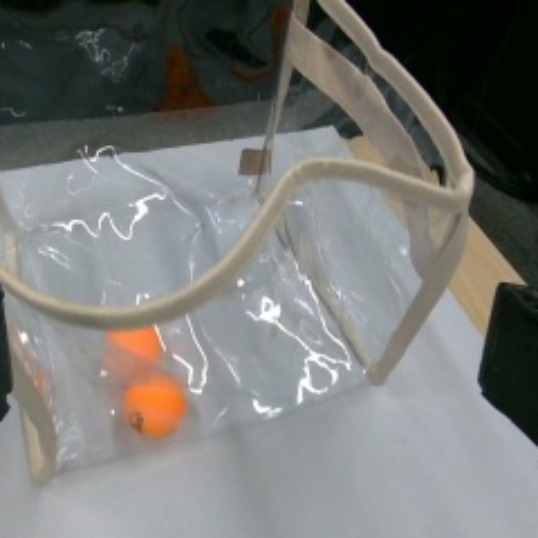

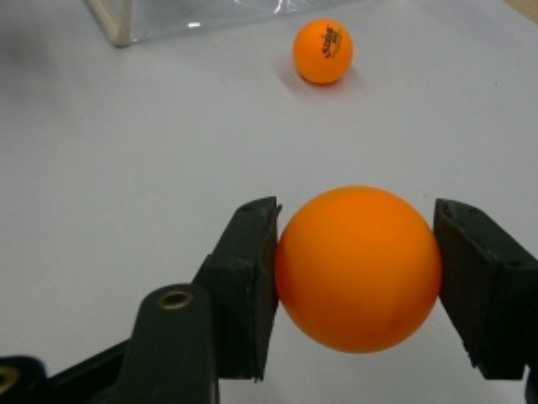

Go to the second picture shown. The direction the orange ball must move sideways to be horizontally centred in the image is left.
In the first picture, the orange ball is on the left.
